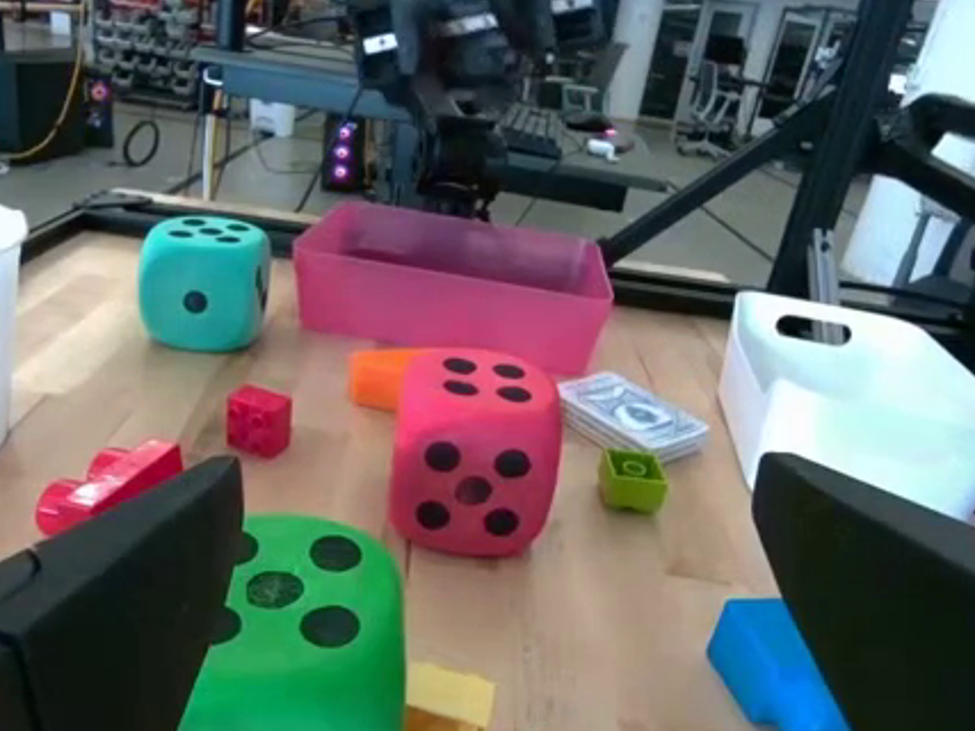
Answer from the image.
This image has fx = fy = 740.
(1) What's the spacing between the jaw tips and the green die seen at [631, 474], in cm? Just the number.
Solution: 33.0
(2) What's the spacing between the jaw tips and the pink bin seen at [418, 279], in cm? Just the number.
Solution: 44.9
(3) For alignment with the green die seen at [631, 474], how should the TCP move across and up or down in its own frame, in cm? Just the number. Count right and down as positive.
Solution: (9.9, 15.2)
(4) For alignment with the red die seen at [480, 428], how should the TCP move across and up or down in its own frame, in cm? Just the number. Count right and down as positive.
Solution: (0.9, 9.2)
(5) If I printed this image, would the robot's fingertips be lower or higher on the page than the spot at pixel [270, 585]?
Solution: higher
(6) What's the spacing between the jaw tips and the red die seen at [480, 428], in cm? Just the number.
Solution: 23.1
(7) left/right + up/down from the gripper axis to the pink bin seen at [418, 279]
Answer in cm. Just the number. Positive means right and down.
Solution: (-2.6, 8.1)
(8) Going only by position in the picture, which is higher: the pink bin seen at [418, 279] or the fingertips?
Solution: the pink bin seen at [418, 279]
